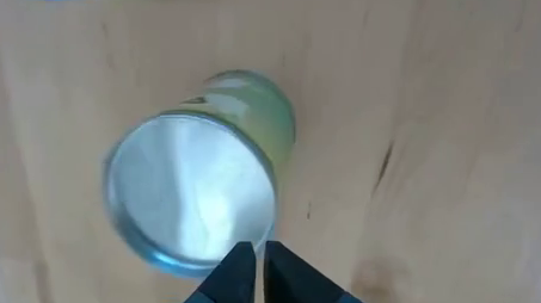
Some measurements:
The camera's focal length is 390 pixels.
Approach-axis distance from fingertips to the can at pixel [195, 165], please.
The can at pixel [195, 165] is 1.3 inches ahead.
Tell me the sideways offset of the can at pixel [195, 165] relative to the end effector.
0.7 inches to the left or so.
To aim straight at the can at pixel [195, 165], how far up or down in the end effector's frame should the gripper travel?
Should be 0.7 inches up.
